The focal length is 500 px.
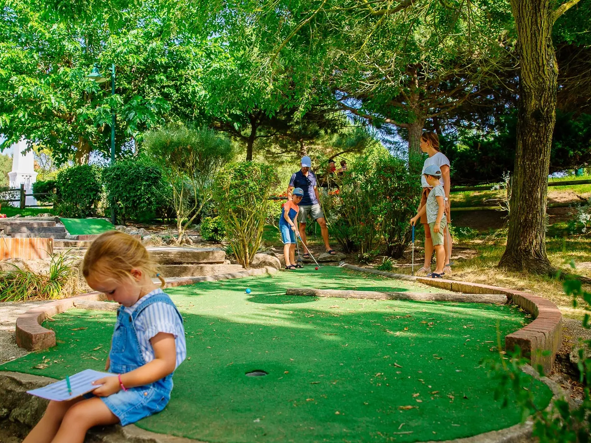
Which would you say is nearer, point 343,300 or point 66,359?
point 66,359

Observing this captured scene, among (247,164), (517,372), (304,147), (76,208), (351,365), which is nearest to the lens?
(517,372)

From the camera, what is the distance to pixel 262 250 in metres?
11.2

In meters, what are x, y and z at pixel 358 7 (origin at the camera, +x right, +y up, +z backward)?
(1.03, 3.51, -8.35)

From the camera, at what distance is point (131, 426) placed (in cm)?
200

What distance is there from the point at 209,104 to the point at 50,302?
8781 mm

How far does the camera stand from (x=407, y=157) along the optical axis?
12.8 metres

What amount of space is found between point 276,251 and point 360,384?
8988 mm

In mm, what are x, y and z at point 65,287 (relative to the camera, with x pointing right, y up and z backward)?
(-2706, -774, -5705)

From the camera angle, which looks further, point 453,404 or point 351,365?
point 351,365

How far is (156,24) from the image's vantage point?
71.0 feet

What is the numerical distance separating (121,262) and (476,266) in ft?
21.1

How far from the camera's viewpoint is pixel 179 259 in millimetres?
7983

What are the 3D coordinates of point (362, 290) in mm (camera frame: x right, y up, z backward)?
(754, -781, -5771)

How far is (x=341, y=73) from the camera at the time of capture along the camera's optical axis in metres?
13.5

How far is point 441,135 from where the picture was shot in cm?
1629

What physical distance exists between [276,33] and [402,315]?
5.87m

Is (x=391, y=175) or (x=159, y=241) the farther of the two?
(x=159, y=241)

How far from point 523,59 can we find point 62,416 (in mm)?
7082

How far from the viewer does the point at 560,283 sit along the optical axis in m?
6.29

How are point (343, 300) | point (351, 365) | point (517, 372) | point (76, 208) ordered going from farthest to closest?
point (76, 208)
point (343, 300)
point (351, 365)
point (517, 372)

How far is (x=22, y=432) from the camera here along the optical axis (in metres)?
2.53

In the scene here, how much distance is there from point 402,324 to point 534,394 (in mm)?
1714
